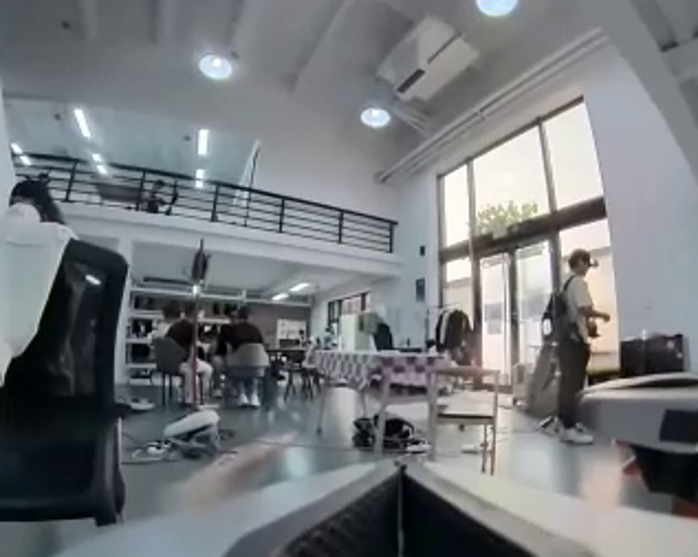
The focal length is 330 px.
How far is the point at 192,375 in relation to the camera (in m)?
2.783

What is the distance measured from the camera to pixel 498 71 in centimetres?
439.2

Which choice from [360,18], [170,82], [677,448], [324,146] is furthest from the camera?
[324,146]

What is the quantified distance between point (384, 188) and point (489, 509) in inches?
276.77

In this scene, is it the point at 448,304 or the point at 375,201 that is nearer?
the point at 448,304

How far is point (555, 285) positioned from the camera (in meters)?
3.940

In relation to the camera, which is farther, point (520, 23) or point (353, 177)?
point (353, 177)

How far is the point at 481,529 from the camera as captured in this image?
61 millimetres

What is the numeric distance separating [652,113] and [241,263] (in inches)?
256.07

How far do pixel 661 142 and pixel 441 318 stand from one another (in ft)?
12.824

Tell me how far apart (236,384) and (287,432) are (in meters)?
1.303

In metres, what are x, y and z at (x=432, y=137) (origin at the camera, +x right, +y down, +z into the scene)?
(1.390, -2.465, 5.408)

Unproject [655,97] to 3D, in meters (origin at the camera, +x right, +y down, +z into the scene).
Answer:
(1.876, -1.205, 1.438)

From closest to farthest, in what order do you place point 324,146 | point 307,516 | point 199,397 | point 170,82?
1. point 307,516
2. point 199,397
3. point 170,82
4. point 324,146

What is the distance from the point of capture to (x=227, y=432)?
2.669 meters

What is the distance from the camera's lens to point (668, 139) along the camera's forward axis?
2531mm

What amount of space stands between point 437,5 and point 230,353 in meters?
5.205

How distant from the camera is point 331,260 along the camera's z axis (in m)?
6.109

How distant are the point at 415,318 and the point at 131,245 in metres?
4.896

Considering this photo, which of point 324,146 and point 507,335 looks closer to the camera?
point 507,335

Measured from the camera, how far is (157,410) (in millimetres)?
3130

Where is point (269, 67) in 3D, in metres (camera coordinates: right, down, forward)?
(-1.458, -3.669, 5.332)

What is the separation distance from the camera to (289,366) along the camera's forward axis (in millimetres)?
4680
